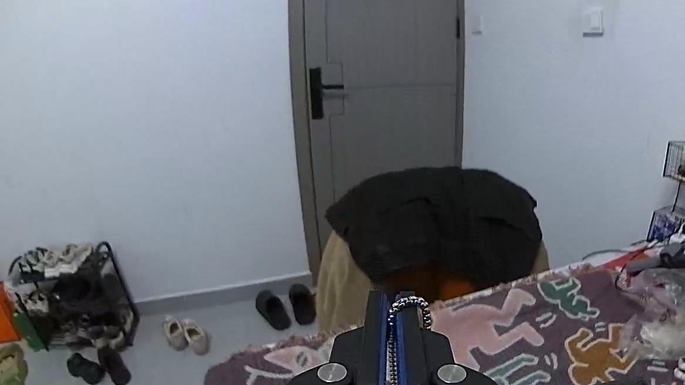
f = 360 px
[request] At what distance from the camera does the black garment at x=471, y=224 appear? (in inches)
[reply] 30.3 in
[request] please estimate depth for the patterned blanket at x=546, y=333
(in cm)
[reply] 54.1 cm
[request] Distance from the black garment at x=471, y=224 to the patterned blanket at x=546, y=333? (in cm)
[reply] 29.9 cm
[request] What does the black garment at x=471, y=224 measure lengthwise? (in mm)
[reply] 485 mm
